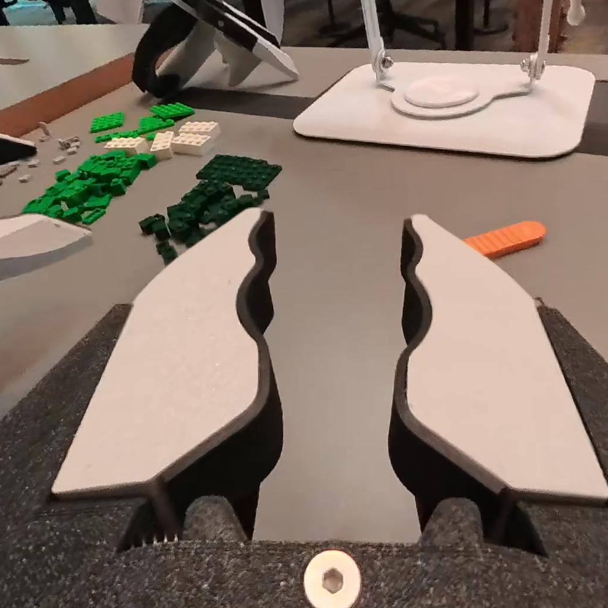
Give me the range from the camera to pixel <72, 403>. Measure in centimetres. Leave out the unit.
7.8
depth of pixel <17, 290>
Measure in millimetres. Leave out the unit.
303
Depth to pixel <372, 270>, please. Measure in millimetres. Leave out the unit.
254
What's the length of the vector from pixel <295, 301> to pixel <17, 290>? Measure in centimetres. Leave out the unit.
17.7
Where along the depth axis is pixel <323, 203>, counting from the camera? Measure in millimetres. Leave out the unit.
309
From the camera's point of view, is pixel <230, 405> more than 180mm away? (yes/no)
no
